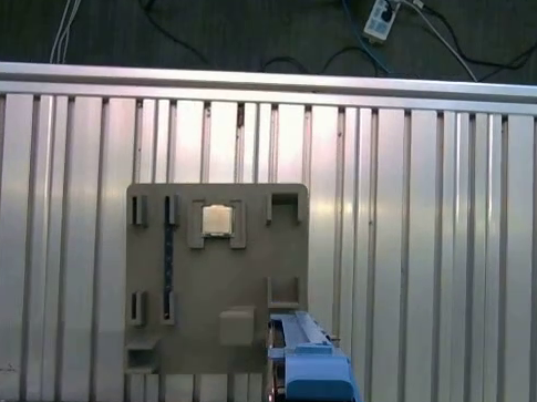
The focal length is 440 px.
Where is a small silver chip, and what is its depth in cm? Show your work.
Position in the image: (217, 216)
Edge pixels: (202, 220), (233, 220)
Size in the image = 233 − 202 = 31 px
True size ≈ 3.5 cm
Depth = focal length × true size / size in the image = 440 × 3.5 / 31 = 49.7 cm
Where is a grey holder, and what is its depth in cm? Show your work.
Position in the image: (217, 250)
Edge pixels: (217, 184), (217, 372)
Size in the image = 372 − 184 = 188 px
True size ≈ 21.6 cm
Depth = focal length × true size / size in the image = 440 × 21.6 / 188 = 50.6 cm
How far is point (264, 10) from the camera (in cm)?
137.3
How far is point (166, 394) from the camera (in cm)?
50.6
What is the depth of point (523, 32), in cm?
140.6
